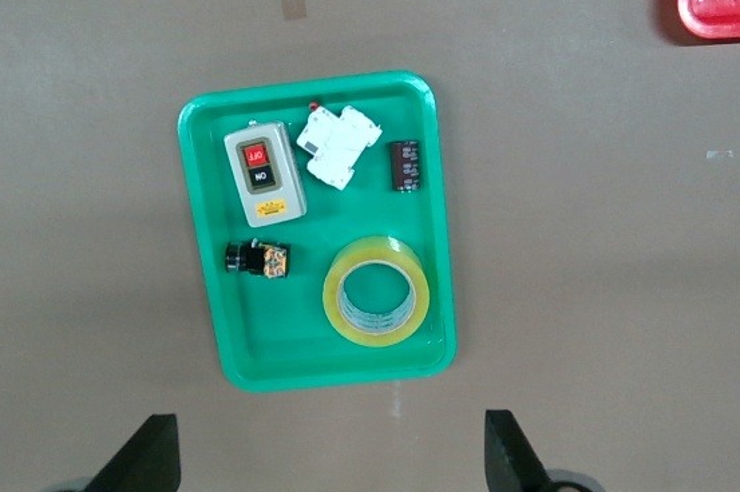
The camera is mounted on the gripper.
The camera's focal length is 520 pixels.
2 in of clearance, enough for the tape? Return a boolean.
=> false
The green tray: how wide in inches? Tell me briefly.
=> I'd put it at 10.4 in.
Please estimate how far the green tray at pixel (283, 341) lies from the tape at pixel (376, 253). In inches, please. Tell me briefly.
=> About 6.7 in apart.
